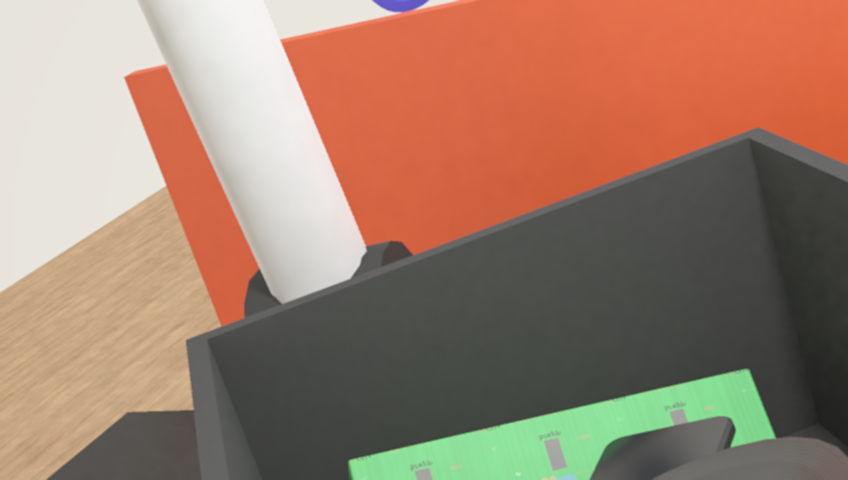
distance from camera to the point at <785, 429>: 38 inches
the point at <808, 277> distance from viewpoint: 35 inches
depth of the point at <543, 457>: 29 inches
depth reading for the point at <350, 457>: 36 inches
